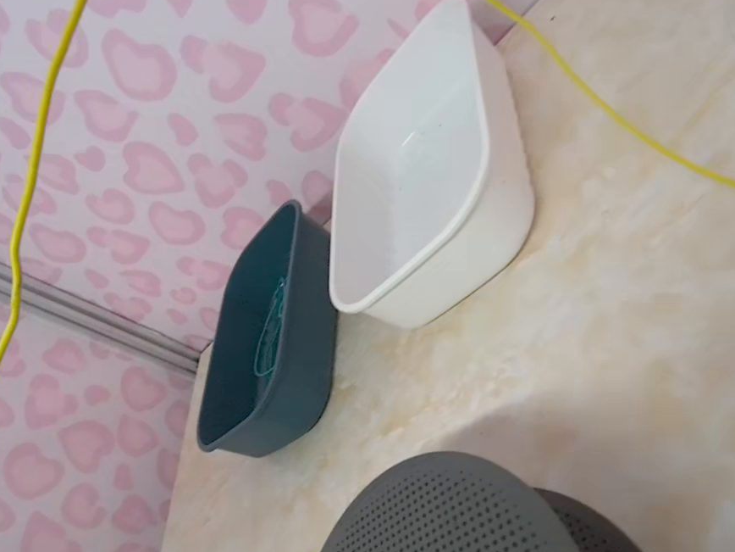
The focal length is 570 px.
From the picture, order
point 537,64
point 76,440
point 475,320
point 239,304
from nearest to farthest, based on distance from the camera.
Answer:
point 475,320, point 537,64, point 239,304, point 76,440

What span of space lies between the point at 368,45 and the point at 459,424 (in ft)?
1.22

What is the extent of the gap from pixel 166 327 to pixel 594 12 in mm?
713

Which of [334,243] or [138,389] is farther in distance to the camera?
[138,389]

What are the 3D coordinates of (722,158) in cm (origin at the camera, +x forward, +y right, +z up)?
(30.5, 18.0, 5.3)

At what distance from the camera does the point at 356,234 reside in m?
0.50

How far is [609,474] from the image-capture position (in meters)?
0.27

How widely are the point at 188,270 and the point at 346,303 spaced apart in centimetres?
44.5

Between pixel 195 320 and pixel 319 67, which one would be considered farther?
pixel 195 320

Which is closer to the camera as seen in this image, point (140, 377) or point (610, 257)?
point (610, 257)

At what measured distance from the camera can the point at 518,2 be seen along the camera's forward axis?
1.825 ft

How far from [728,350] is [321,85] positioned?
1.531ft

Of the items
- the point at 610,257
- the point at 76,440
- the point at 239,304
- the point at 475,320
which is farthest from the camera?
the point at 76,440

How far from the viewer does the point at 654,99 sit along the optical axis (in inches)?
14.21

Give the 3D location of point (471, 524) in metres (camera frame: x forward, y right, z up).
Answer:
(0.238, 0.045, -0.103)

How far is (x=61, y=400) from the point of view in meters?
0.80

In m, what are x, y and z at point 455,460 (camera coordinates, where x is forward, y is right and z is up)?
(0.262, 0.041, -0.083)

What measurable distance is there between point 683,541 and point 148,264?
73.4 centimetres

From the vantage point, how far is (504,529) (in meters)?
0.22

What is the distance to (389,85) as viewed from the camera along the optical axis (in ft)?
1.83

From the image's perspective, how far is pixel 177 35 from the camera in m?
0.59

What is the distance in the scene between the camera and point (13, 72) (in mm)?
618

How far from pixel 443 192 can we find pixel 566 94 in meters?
0.12
